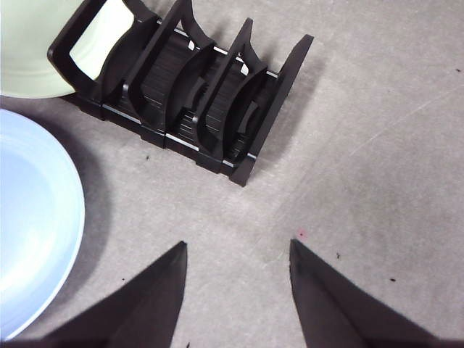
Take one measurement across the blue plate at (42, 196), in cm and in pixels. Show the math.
Actual size: about 14.2 cm
Edges: (42, 127), (42, 311)
Size in the image = 311 - 127 = 184 px
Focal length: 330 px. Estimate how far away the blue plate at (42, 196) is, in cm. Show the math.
Distance = focal length * actual size / size in the image = 330 * 14.2 / 184 = 25.5 cm
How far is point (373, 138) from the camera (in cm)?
33.5
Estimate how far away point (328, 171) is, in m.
0.320
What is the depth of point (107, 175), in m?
0.300
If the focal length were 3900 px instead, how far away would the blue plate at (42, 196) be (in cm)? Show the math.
Distance = focal length * actual size / size in the image = 3900 * 14.2 / 184 = 301.0 cm
